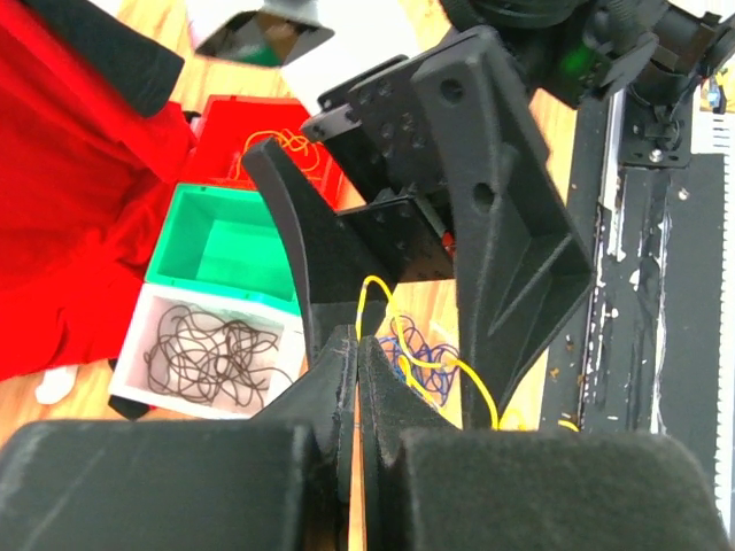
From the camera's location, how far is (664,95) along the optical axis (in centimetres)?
53.5

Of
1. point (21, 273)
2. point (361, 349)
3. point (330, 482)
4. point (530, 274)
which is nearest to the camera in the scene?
point (330, 482)

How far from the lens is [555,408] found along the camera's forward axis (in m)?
0.499

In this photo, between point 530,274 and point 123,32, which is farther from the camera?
point 123,32

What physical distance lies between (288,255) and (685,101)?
540 millimetres

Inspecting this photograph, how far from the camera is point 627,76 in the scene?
27.2cm

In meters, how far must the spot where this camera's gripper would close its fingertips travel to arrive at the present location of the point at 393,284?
0.111

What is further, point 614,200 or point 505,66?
point 614,200

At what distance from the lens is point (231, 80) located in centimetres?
69.8

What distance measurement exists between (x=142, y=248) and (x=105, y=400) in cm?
18.8

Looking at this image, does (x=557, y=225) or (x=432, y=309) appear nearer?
(x=557, y=225)

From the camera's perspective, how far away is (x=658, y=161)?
0.539 meters

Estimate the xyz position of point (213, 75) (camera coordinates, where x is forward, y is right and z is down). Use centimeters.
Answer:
(70.7, -22.2, -28.7)

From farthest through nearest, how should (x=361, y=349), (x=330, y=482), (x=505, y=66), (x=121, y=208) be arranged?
(x=121, y=208), (x=505, y=66), (x=361, y=349), (x=330, y=482)

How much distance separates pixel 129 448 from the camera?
0.108ft

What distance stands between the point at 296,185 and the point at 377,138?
4.6cm

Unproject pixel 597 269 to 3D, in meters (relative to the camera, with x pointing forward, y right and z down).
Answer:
(0.526, 0.243, -0.007)

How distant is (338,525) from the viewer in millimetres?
60

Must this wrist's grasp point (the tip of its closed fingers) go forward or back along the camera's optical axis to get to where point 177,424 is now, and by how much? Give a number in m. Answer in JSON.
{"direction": "back", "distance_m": 0.115}

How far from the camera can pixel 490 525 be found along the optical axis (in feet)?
0.100

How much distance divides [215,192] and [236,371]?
0.204 metres

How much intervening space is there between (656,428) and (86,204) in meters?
0.633

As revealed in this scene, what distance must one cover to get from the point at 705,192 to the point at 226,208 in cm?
52.6

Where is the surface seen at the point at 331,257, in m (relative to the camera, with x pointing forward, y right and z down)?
(0.226, -0.017, -0.008)

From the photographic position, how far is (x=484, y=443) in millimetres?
34

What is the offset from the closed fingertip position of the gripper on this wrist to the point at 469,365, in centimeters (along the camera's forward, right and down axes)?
(0.9, 3.5, 0.9)

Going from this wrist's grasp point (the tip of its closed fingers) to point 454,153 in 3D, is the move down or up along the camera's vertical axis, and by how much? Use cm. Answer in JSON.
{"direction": "up", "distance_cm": 5.8}
